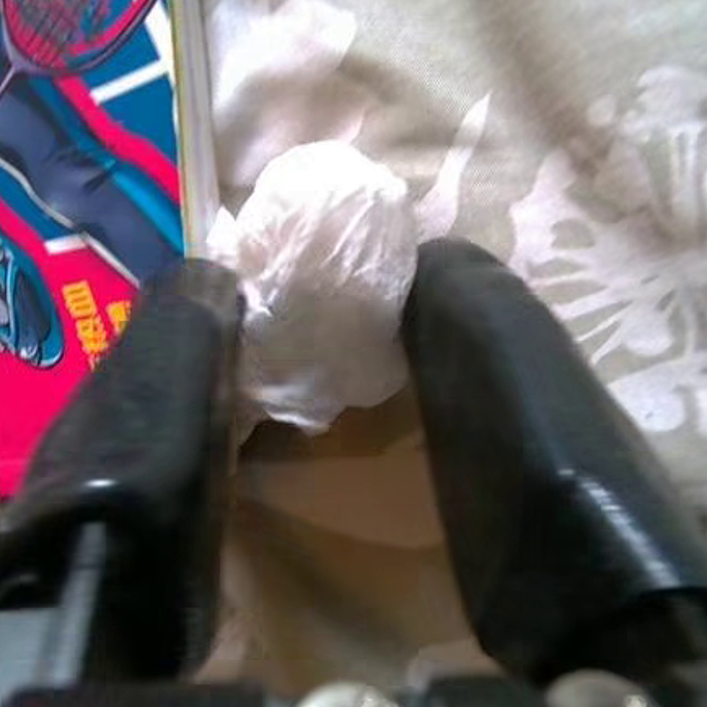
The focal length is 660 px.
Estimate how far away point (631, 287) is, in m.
0.093
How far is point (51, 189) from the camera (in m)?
0.109
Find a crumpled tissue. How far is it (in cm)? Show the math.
Location: (321, 274)
Opposite edges: (299, 147), (341, 413)
Span in the image = √((341 - 299)² + (413 - 147)²) = 269 px
Actual span ≈ 4.0 cm
Depth = focal length · actual span / span in the image = 660 · 4.0 / 269 = 9.8 cm
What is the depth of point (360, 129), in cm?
10.0
